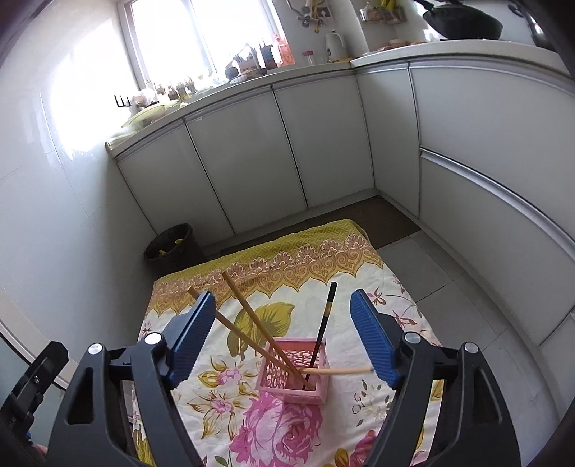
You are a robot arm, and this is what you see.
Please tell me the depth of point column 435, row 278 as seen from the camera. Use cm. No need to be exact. Roughly 68 cm from the viewpoint.
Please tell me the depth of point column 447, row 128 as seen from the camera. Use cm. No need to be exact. Roughly 47 cm from the viewpoint.
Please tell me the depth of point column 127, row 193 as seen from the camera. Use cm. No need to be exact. Roughly 86 cm from the viewpoint.
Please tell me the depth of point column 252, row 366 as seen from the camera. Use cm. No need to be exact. Roughly 34 cm from the viewpoint.
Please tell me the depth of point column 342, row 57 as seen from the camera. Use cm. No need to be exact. Roughly 103 cm from the viewpoint.
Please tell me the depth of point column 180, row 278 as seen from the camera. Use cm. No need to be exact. Roughly 58 cm from the viewpoint.
